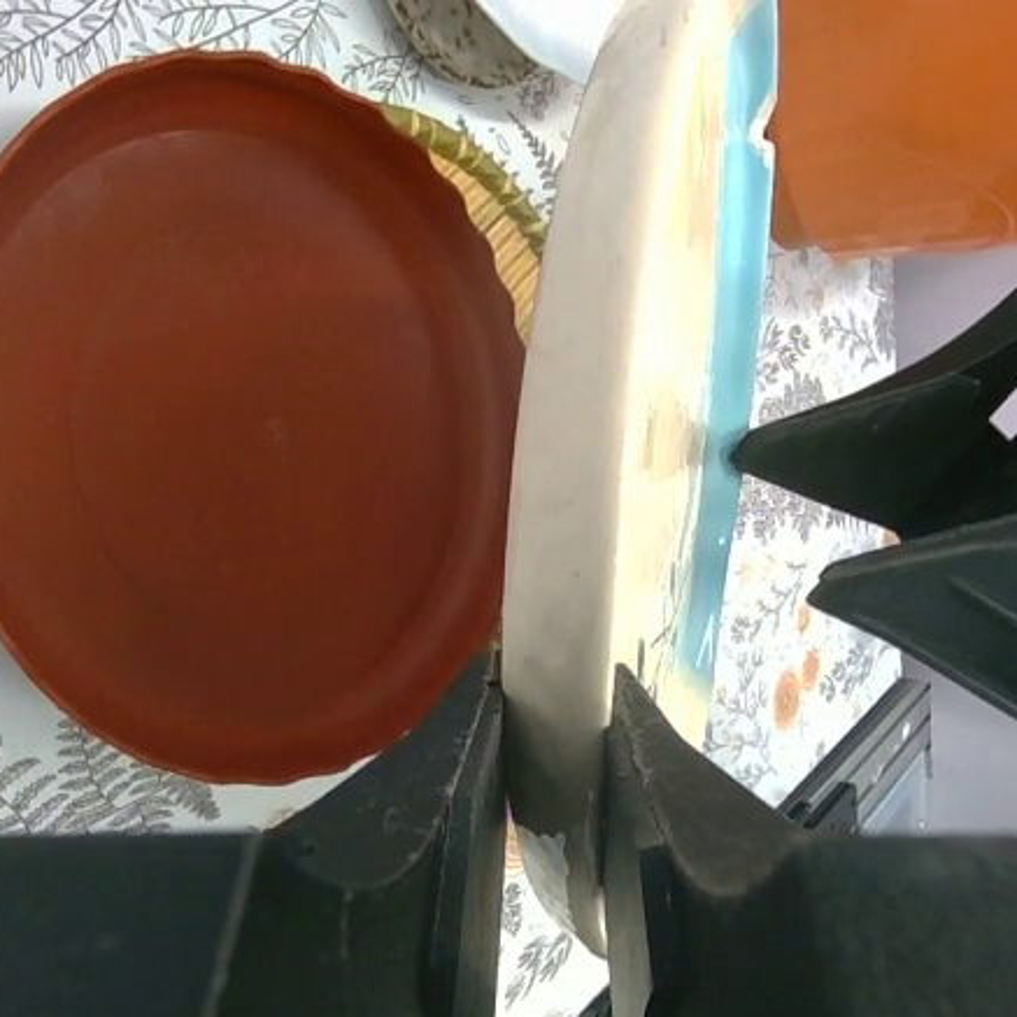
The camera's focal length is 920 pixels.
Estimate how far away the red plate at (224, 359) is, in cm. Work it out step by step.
Real size ~ 16.0 cm
Edge pixels: (184, 771), (251, 57)
Size in the image = sqrt((251 - 184)**2 + (771 - 57)**2) = 717 px
Depth = focal length * real size / size in the image = 920 * 16.0 / 717 = 20.5 cm
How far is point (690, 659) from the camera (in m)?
0.255
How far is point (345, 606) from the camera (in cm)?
25.7
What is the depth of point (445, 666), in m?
0.272
